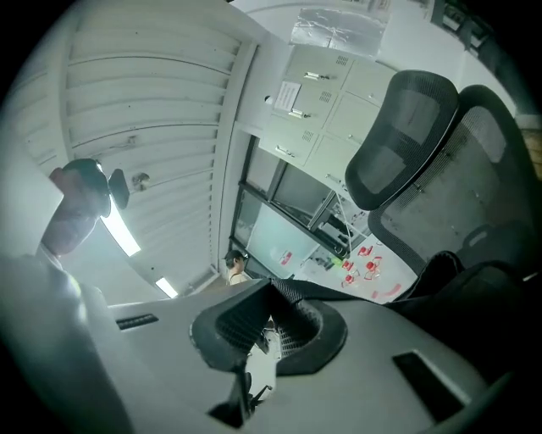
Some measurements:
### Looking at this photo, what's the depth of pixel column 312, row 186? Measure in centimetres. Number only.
173

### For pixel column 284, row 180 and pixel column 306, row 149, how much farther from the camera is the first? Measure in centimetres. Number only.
105

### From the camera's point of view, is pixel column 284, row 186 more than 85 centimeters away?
yes

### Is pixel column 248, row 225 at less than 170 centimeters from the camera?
no

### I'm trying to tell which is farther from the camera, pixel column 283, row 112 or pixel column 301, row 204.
pixel column 301, row 204

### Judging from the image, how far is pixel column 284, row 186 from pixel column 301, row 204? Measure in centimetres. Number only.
38

